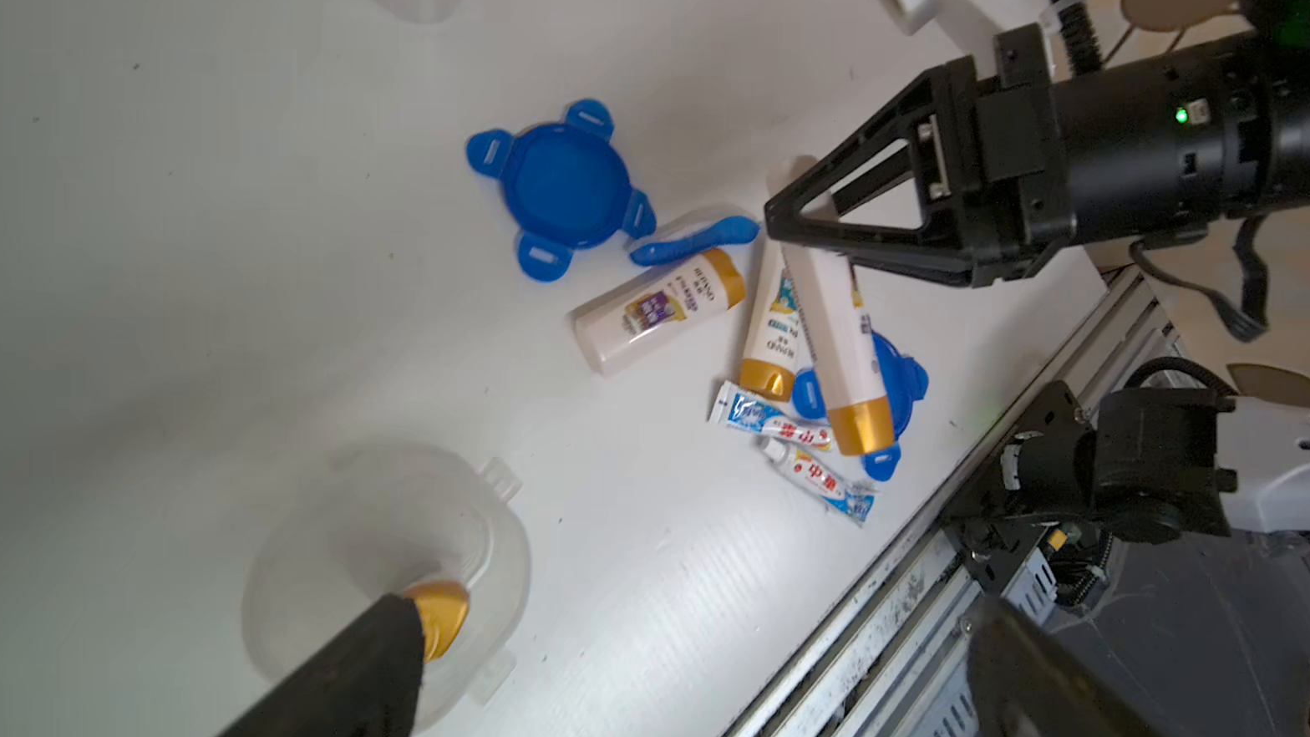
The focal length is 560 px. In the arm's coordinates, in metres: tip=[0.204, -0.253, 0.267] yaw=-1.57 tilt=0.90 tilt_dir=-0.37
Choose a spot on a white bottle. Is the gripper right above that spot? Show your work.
White bottle: at (830, 329)
Where the gripper would land: (509, 558)
Error right in the image ≈ 0.109 m
Error up in the image ≈ 0.093 m
Image right, in the arm's axes = (cos(yaw), sin(yaw)) = (cos(-1.57), sin(-1.57)) = (0.001, -1.000)
Image up, in the arm's axes = (-sin(yaw), cos(yaw)) = (1.000, 0.001)
Move = error right × image right + error up × image up = 0.109 × (0.001, -1.000) + 0.093 × (1.000, 0.001) = (0.093, -0.109) m
New position = tip + move = (0.204, -0.253) + (0.093, -0.109) = (0.297, -0.362) m
Distance to move = √(0.093² + (-0.109)²) = 0.143 m
Lined up (within 0.02 m)? 0.143 ≥ 0.02, so no
